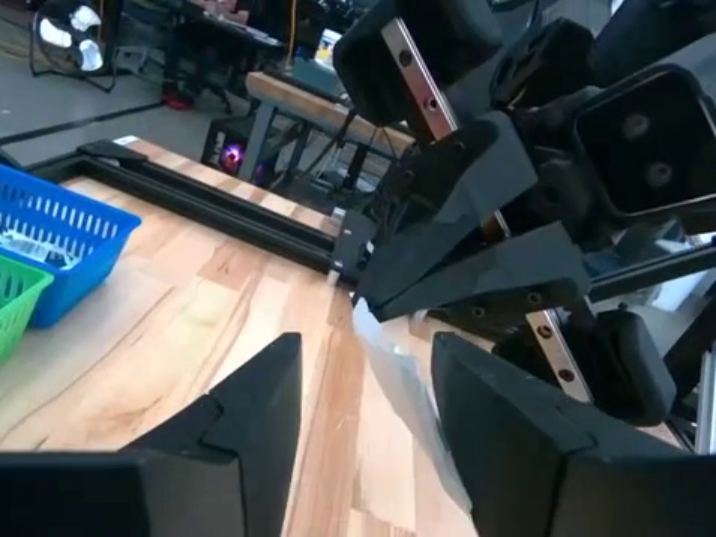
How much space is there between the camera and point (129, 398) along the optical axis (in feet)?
0.964

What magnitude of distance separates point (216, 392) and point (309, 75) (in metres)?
1.897

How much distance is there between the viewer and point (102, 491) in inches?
1.34

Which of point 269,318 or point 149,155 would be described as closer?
point 269,318

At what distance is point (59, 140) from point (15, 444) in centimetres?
287.1

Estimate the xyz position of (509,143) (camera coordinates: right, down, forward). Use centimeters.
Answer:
(5.0, -4.1, 16.4)

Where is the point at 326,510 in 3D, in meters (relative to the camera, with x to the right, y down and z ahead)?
(-0.019, 0.143, 0.283)

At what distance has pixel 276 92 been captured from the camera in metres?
1.641

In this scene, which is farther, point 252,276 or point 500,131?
point 252,276

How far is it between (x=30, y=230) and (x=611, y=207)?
1.338 feet

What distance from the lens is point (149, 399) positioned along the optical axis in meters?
0.299

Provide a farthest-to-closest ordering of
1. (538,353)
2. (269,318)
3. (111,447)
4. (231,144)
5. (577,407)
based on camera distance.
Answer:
(231,144) → (269,318) → (111,447) → (538,353) → (577,407)

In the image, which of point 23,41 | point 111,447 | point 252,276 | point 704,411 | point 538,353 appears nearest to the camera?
point 538,353

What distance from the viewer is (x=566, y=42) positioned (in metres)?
0.236

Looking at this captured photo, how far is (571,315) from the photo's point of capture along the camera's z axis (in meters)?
0.197

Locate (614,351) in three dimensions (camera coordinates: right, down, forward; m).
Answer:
(0.097, 0.032, 0.190)

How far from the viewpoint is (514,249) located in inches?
6.54

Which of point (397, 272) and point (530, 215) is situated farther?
point (530, 215)

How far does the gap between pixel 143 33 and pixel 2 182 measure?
4.109 m

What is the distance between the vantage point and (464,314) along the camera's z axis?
0.198 metres

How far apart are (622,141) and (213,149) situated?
7.670 ft

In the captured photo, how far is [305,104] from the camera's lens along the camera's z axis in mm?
1640

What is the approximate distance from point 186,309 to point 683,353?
534 millimetres
